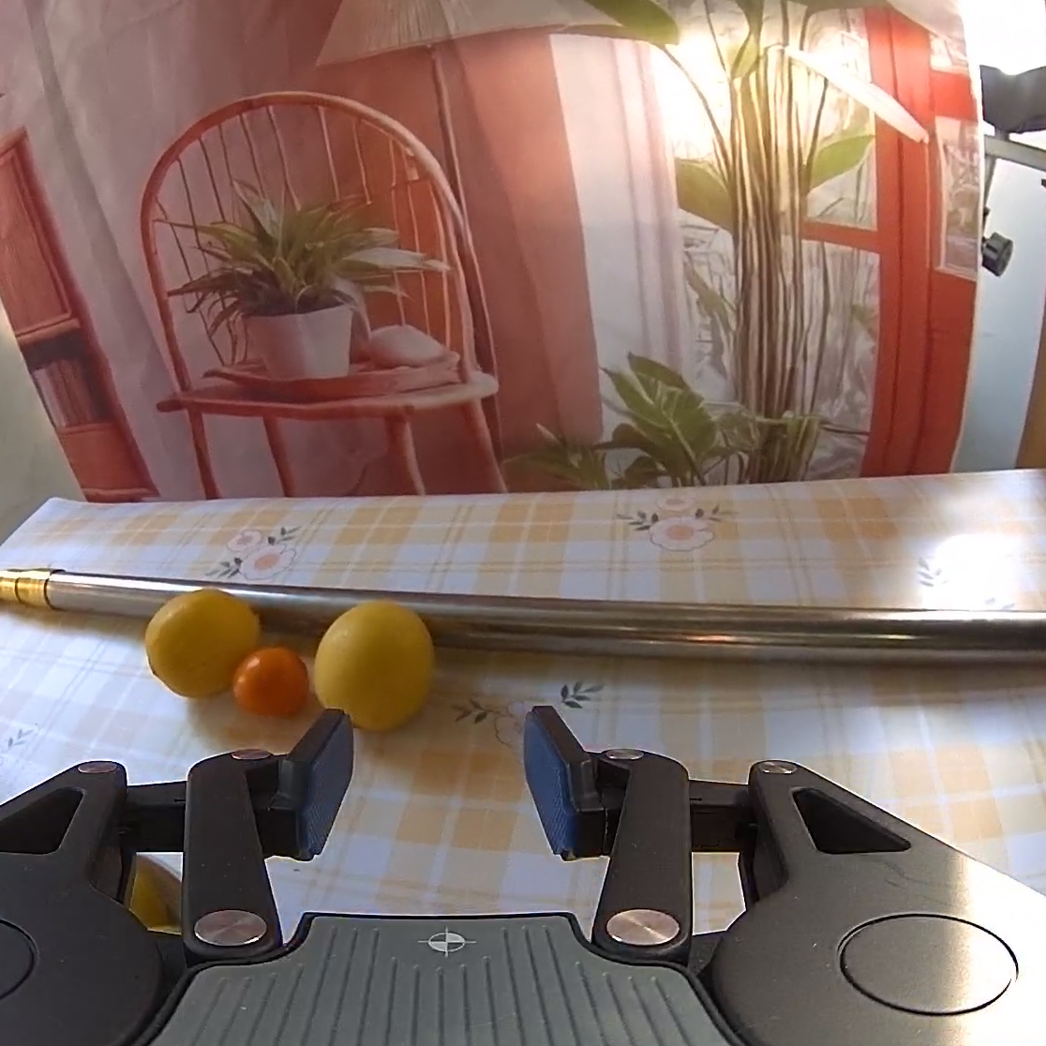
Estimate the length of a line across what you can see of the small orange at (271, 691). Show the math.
True size: about 3.4 cm
Edges: (271, 647), (271, 716)
Apparent size = 716 - 647 = 69 px
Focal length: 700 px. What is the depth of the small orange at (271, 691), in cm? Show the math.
Distance = focal length * true size / apparent size = 700 * 3.4 / 69 = 34.5 cm
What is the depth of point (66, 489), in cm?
125.2
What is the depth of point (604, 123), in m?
0.515
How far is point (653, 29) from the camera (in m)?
0.443
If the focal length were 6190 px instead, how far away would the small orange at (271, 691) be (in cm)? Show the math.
Distance = focal length * true size / apparent size = 6190 * 3.4 / 69 = 305.0 cm
